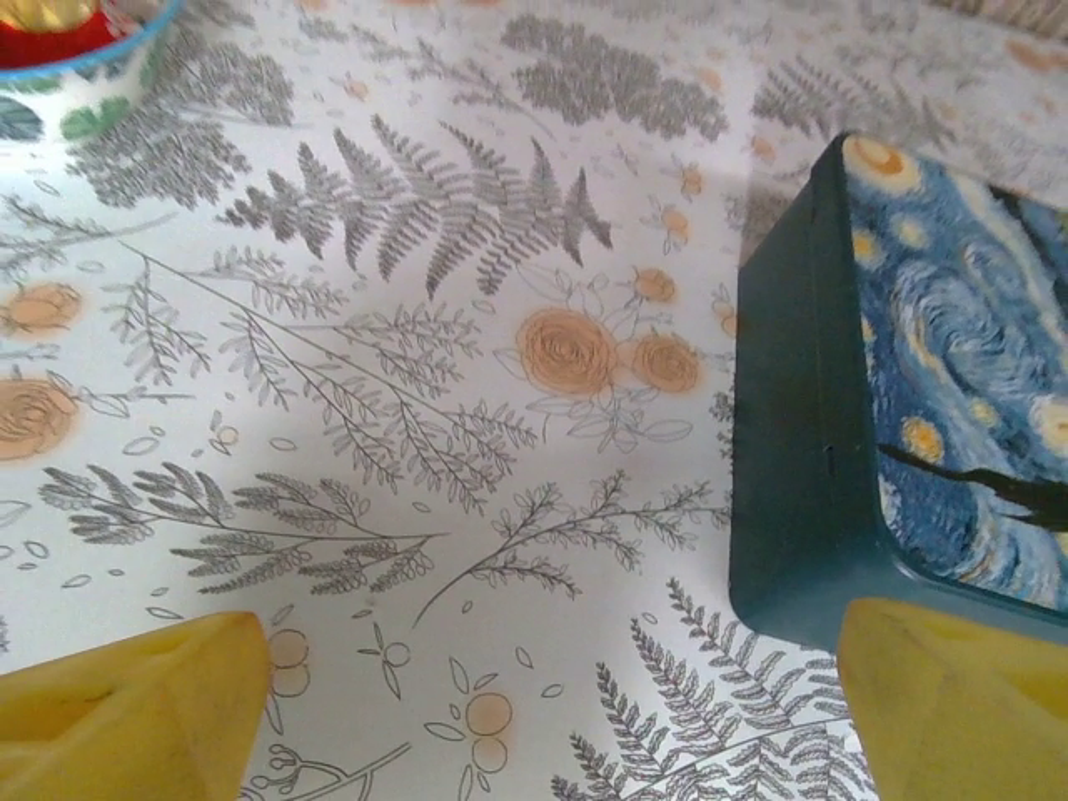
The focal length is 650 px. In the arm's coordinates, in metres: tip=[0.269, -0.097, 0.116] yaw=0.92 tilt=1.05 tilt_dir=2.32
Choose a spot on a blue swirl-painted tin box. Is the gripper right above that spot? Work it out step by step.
Blue swirl-painted tin box: pixel (903, 379)
Going straight down, the gripper lands at: (449, 725)
Offset right in the picture ~ 0.110 m
Offset up in the picture ~ 0.079 m
Picture right, in the arm's axes = (cos(yaw), sin(yaw)) = (cos(0.92), sin(0.92)) = (0.606, 0.796)
Picture up, in the arm's axes = (-sin(yaw), cos(yaw)) = (-0.796, 0.606)
Move = offset right * picture right + offset up * picture up = 0.110 * (0.606, 0.796) + 0.079 * (-0.796, 0.606) = (0.004, 0.135) m
Target = tip + move = (0.269, -0.097) + (0.004, 0.135) = (0.273, 0.038) m
Length of the move = sqrt(0.004**2 + 0.135**2) = 0.135 m
Lined up (within 0.02 m)? 0.135 >= 0.02, so no
